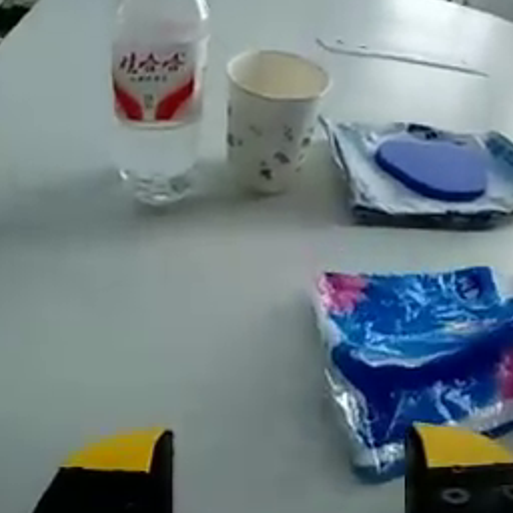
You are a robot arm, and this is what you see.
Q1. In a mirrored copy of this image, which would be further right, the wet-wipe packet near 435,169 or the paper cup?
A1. the paper cup

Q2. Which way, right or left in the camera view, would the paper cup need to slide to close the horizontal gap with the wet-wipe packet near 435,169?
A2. right

